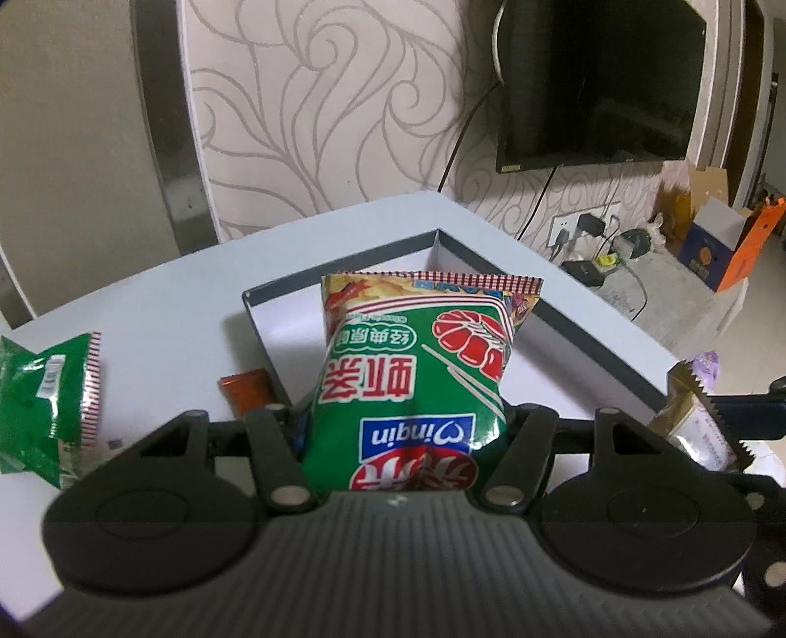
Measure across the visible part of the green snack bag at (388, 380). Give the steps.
Real size ≈ 5.4 cm
Opposite edges: (322, 373), (498, 393)
Size in the image = √((498 - 322)² + (393 - 373)²) = 177 px
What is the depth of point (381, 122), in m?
0.508
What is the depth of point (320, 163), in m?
0.504
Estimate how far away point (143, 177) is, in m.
0.343
